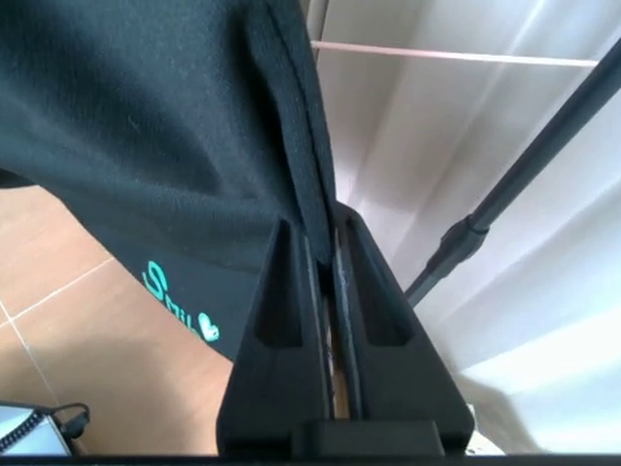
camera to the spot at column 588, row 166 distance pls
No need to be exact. 582 mm
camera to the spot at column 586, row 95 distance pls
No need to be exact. 277 mm
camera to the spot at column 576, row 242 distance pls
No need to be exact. 669 mm
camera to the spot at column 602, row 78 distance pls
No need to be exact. 266 mm
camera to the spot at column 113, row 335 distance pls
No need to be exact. 1120 mm
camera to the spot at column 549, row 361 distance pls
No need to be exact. 824 mm
